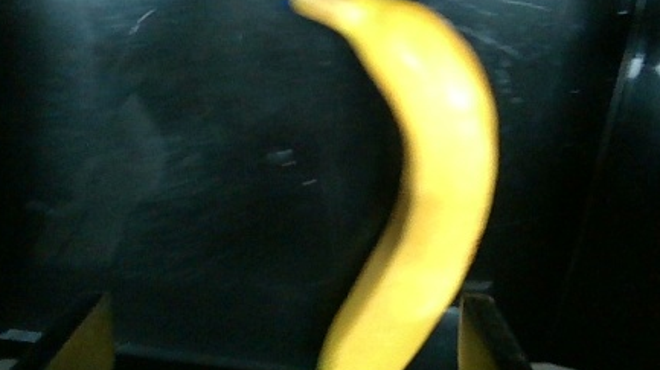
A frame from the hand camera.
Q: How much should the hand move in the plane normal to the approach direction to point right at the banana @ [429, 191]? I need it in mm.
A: Right 52 mm; up 21 mm
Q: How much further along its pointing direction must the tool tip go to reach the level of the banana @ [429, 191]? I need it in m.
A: 0.073 m
